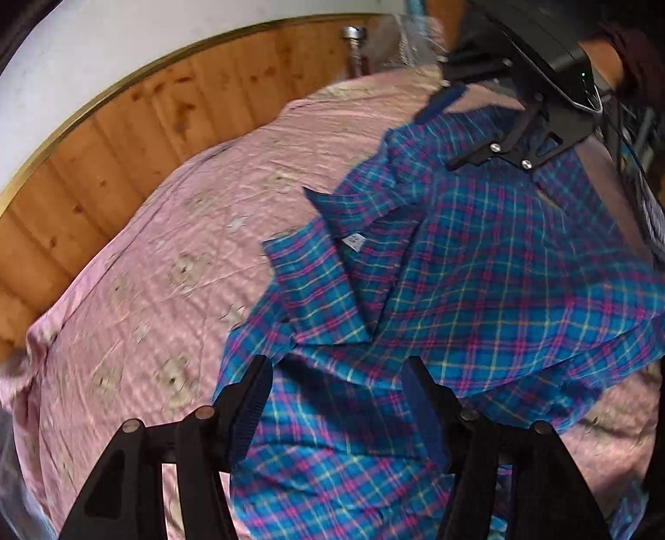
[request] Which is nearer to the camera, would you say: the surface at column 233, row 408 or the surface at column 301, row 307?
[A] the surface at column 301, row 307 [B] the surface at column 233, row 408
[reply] B
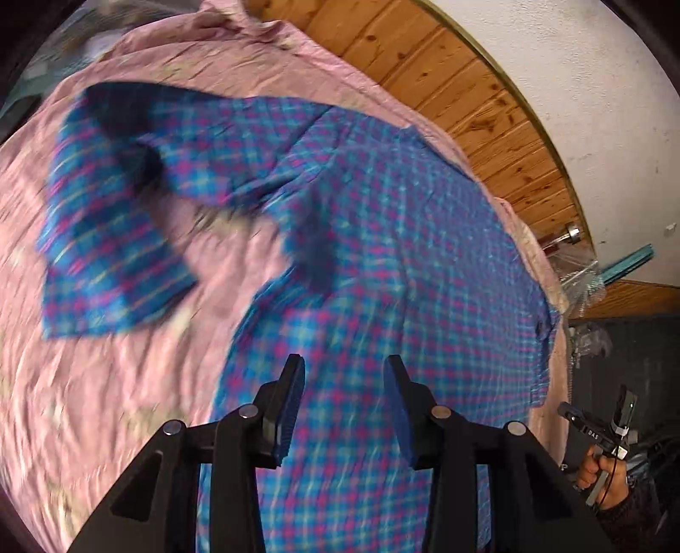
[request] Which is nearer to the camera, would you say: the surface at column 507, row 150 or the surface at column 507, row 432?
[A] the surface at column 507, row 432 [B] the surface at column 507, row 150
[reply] A
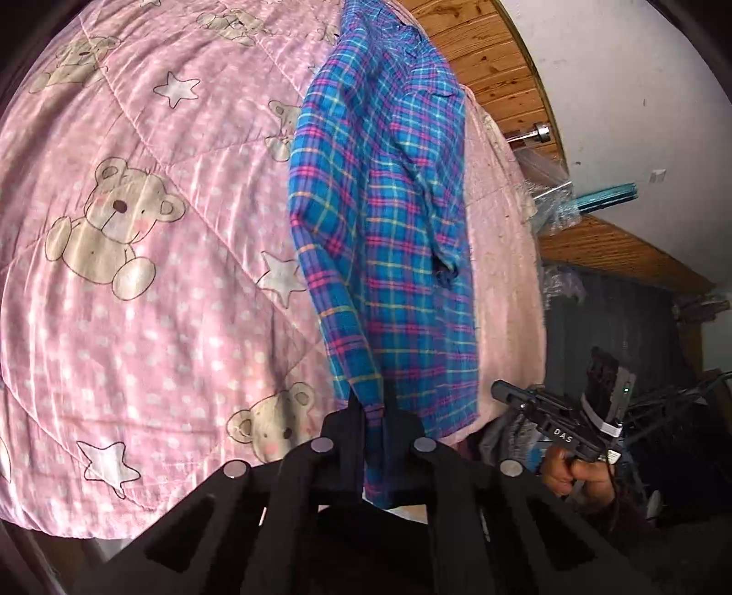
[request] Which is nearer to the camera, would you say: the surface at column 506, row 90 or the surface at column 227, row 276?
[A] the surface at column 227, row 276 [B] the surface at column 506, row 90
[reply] A
